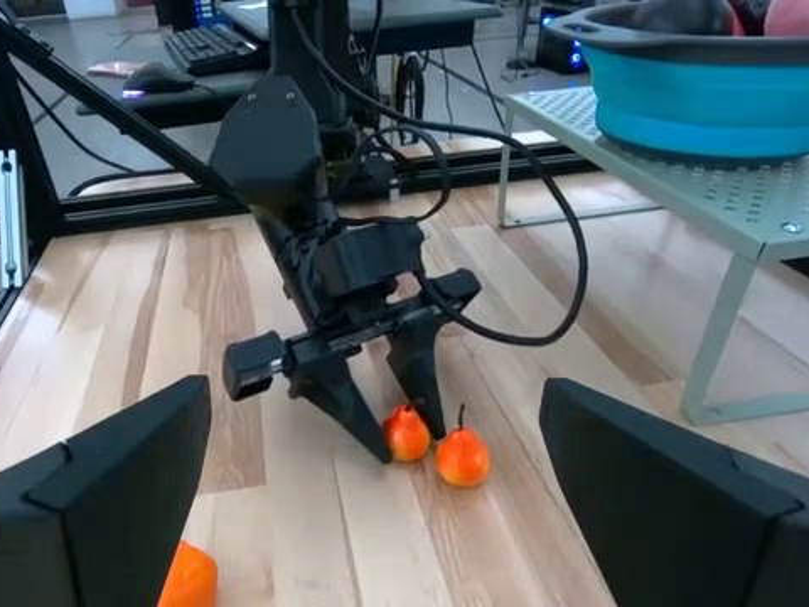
Relative to the gripper, how far over to the left or right is the blue bowl at pixel column 707, row 102? Measure in inches. Just the number. Positive means right. -> 8.5
Tell me whether the jaws would still fall short of the blue bowl at pixel column 707, row 102 once pushed 8 in along their axis. Write 1 for yes and 0 for no. -> 1
To have my jaws aim straight at the blue bowl at pixel column 707, row 102, which way in my camera view: up or down? -> up
